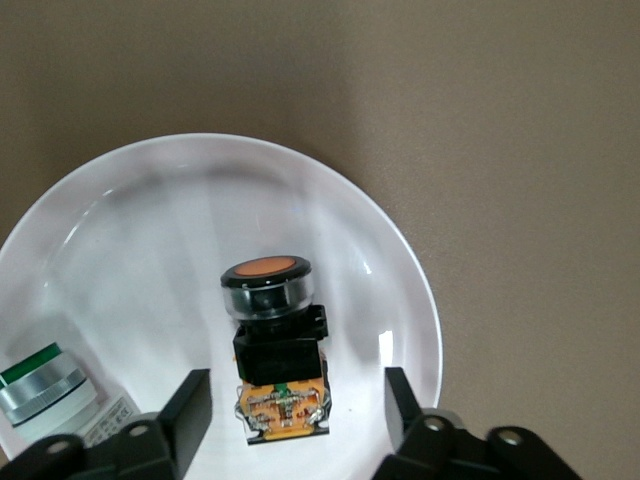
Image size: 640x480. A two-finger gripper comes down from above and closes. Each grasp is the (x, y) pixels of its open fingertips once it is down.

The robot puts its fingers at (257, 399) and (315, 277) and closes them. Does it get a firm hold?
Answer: No

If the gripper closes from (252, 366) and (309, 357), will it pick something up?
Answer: No

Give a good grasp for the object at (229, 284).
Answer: [[215, 347], [355, 332]]

